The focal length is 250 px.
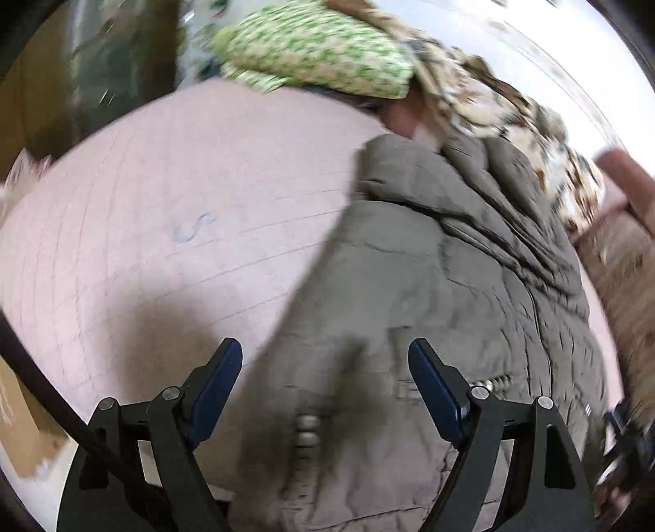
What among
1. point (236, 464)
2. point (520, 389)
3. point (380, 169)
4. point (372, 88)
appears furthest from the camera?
point (372, 88)

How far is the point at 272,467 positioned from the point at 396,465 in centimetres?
6.9

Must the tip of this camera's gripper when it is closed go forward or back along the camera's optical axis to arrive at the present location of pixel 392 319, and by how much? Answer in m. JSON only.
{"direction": "forward", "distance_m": 0.036}

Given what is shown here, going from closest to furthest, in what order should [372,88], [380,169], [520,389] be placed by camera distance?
[520,389], [380,169], [372,88]

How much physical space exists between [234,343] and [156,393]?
0.080 m

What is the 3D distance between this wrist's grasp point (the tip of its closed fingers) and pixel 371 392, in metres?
0.044

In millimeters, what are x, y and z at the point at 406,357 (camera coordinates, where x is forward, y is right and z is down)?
(153, 52, 55)

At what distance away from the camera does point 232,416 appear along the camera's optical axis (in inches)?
4.96

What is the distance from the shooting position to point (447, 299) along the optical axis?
0.616 feet

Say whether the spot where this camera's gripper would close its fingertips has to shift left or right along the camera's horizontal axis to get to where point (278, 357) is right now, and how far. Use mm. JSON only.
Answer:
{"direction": "left", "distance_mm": 27}

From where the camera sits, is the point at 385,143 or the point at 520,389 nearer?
the point at 520,389

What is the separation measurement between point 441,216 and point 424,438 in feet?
0.733

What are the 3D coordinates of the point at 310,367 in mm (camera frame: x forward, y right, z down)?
(131, -9, 52)

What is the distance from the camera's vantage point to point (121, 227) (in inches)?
6.81

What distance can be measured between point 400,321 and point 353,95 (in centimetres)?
63.9

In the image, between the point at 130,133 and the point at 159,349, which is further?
the point at 130,133

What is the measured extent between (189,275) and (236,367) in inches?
4.02

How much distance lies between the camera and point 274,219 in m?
0.228

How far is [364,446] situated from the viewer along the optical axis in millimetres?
113

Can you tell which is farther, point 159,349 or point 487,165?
point 487,165

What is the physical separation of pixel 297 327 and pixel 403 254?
0.110m

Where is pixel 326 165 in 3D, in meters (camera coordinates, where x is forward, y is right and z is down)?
(0.321, -0.001, -0.146)

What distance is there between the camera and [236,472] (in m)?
0.106

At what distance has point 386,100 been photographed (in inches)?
21.88

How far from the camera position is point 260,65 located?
462 millimetres

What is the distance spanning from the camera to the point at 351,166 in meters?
0.340

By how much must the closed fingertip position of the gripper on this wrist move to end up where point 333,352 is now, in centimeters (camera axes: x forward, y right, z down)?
(0.9, 0.4, 1.1)
